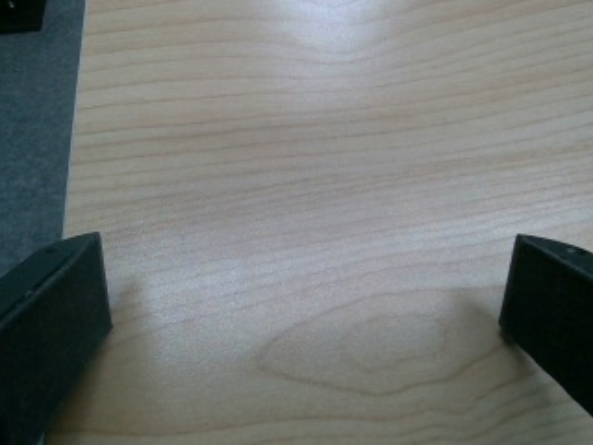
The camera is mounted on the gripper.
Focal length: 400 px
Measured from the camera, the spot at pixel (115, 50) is 0.134 m away.
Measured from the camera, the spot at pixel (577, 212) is 0.115 m away.
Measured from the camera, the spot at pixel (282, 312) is 0.097 m away.
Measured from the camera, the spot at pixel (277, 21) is 0.145 m away.
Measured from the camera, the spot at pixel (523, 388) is 0.092 m away.
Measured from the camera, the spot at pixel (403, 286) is 0.102 m away.
